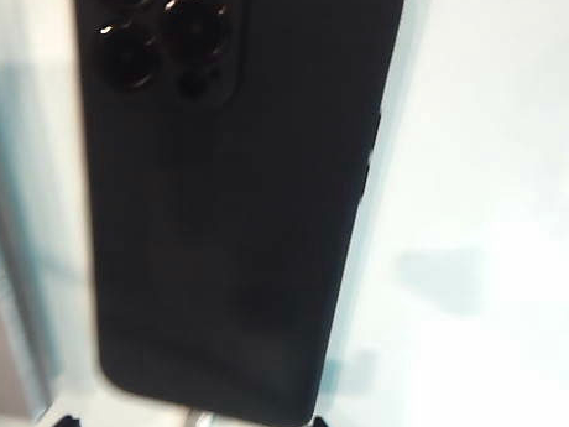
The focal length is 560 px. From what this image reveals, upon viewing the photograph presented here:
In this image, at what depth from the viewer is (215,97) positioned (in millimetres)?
144

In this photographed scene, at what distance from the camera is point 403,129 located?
15.3cm

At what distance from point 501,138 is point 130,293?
120mm

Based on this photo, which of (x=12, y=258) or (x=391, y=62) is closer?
(x=391, y=62)

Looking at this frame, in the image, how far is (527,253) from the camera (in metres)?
0.17

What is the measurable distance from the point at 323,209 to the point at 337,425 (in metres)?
0.10

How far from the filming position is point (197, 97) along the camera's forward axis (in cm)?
14.5

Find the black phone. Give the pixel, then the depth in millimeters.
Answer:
(229,173), 152 millimeters

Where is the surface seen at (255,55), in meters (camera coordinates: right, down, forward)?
(-0.007, -0.039, 0.138)

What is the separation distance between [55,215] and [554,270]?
0.513 feet

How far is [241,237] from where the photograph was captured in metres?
0.16

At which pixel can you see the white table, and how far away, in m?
(515,173), 0.154 m

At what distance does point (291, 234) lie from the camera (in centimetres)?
15.9

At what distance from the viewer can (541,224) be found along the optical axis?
160 millimetres

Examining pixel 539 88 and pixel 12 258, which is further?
pixel 12 258

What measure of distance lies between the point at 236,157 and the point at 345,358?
0.284ft

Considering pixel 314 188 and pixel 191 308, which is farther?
pixel 191 308

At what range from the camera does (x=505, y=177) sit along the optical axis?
155mm

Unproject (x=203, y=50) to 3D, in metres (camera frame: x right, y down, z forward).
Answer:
(-0.020, -0.041, 0.140)
